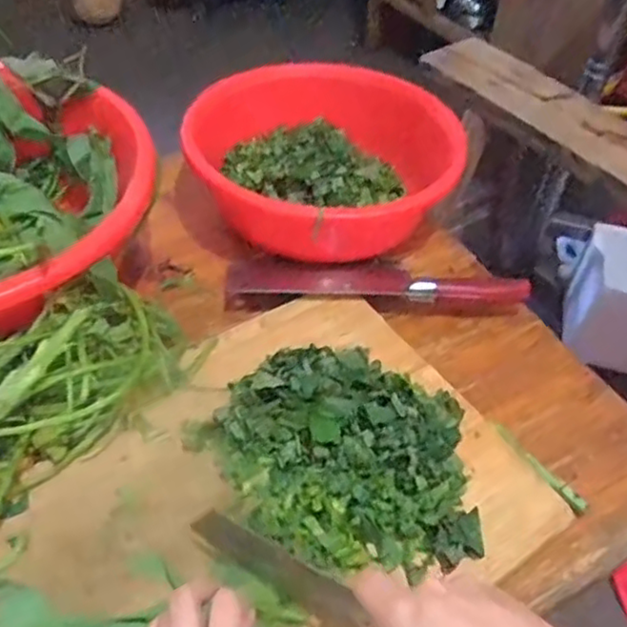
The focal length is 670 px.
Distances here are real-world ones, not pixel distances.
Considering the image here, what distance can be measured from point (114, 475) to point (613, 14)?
1.282 m

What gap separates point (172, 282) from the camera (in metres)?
0.694

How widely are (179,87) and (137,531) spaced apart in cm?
245.3

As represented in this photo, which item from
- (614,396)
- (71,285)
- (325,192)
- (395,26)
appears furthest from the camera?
(395,26)

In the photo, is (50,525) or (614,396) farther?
(614,396)

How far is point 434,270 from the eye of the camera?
0.744 meters

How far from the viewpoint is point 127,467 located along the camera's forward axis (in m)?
0.531

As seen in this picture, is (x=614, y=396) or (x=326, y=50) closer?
(x=614, y=396)

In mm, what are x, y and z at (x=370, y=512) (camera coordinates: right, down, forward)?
(42, 146, 493)

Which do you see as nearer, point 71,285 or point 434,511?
point 434,511

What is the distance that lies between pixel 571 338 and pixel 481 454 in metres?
0.898

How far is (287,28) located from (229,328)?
2.172 metres

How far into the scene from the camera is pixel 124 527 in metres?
0.497

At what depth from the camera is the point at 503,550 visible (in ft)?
1.659

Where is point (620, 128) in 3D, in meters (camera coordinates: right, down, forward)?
(0.498, -0.301, 1.087)

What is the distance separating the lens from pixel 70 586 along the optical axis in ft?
1.512

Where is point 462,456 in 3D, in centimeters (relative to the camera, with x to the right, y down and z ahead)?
(12.2, 11.8, 55.0)

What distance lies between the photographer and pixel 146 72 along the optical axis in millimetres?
2625

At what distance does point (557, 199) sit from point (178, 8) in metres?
1.717

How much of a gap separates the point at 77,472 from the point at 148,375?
0.097 m

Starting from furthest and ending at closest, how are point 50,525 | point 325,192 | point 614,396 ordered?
1. point 325,192
2. point 614,396
3. point 50,525

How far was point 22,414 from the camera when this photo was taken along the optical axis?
0.514m

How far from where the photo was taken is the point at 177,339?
61.3cm
